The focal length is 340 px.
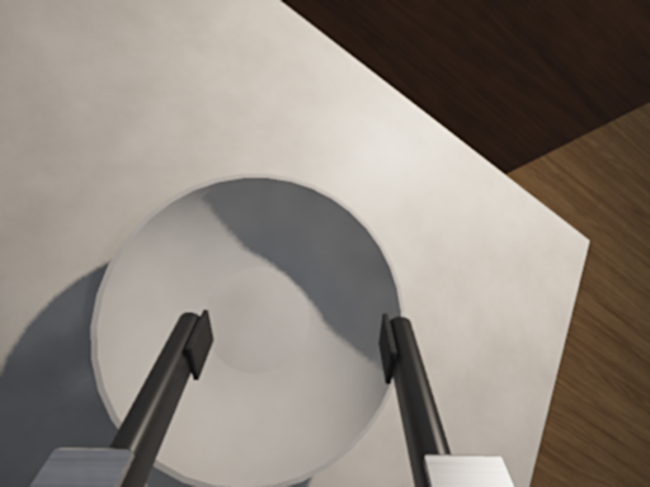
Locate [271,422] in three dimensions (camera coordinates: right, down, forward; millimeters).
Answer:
(-38, 125, 240)

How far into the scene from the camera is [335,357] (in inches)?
10.62

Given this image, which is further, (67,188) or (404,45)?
(404,45)

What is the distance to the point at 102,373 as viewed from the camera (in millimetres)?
186

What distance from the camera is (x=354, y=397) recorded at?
248mm

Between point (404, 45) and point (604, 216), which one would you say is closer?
point (404, 45)

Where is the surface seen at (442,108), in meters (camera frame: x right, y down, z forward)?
(0.219, -0.252, 0.641)

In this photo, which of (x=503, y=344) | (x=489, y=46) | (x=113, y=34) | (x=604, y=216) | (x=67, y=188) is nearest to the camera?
(x=67, y=188)

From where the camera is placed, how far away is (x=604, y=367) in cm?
123.3

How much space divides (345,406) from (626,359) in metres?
1.542

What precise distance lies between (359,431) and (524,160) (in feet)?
2.031

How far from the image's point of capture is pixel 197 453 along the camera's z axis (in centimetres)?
20.7

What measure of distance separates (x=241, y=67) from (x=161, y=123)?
0.091 meters

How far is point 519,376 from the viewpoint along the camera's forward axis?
336mm

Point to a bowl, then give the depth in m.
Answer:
[269, 322], 0.268 m

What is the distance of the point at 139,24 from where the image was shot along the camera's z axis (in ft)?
0.956

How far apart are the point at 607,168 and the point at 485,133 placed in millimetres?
1267

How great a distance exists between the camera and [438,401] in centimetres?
30.3
